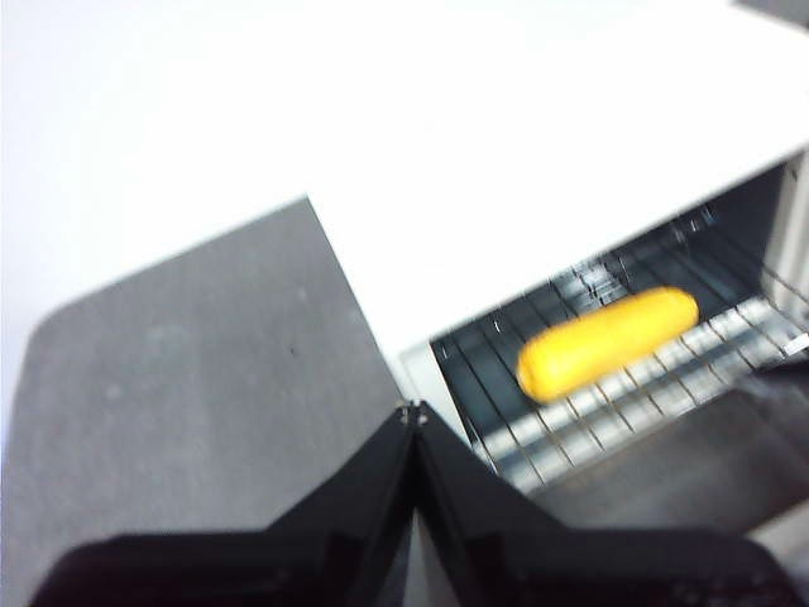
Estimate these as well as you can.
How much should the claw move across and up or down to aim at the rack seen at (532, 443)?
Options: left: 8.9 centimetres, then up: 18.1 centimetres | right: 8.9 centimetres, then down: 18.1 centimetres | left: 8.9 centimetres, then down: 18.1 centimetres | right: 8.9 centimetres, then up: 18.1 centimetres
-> right: 8.9 centimetres, then down: 18.1 centimetres
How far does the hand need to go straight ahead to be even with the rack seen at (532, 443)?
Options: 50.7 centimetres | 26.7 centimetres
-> 26.7 centimetres
